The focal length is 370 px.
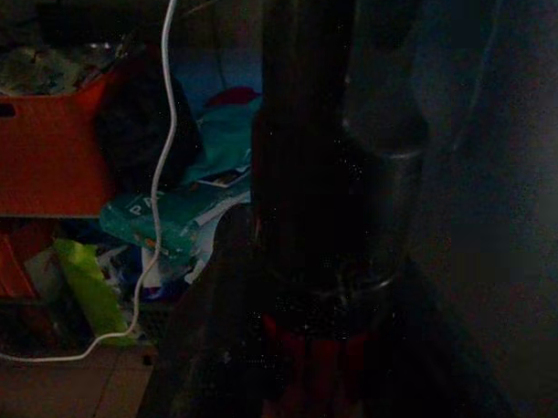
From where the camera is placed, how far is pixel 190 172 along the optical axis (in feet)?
2.043

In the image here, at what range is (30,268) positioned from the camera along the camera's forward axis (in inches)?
28.63

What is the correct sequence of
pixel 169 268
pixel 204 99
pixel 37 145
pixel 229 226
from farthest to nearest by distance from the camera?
pixel 204 99
pixel 169 268
pixel 37 145
pixel 229 226

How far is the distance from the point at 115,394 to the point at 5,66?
2.346 ft

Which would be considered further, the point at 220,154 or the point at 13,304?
the point at 13,304

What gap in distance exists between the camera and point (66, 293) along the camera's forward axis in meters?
0.802

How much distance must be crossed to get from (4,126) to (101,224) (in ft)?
0.622

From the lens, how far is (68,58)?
0.631m

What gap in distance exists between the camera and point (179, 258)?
560mm

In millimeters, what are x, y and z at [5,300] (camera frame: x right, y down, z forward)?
(-567, 190, 769)

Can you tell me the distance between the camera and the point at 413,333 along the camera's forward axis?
59mm

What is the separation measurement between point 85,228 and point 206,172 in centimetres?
28.5

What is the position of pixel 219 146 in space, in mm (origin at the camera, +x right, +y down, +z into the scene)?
(-99, -104, 622)

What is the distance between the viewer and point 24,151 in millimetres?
541

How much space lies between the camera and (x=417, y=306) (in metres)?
0.063

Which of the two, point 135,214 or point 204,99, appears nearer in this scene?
point 135,214

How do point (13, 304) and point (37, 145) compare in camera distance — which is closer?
point (37, 145)

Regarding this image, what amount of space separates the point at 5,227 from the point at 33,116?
294 mm

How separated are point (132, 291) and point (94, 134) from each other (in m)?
0.360

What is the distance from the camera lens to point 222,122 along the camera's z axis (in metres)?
0.660

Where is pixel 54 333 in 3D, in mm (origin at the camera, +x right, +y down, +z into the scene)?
(-502, 279, 827)

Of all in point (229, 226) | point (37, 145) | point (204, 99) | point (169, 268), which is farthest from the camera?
point (204, 99)

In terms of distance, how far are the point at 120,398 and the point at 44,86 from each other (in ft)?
2.235
